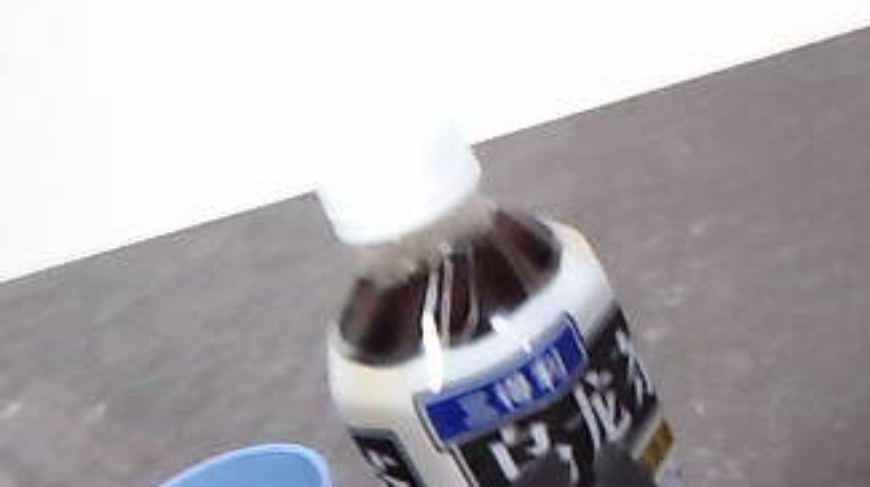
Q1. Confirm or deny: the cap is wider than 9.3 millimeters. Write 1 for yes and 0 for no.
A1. 1

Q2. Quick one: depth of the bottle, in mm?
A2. 221 millimeters.

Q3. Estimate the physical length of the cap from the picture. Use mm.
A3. 30 millimeters.

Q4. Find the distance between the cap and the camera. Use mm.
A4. 225 millimeters.

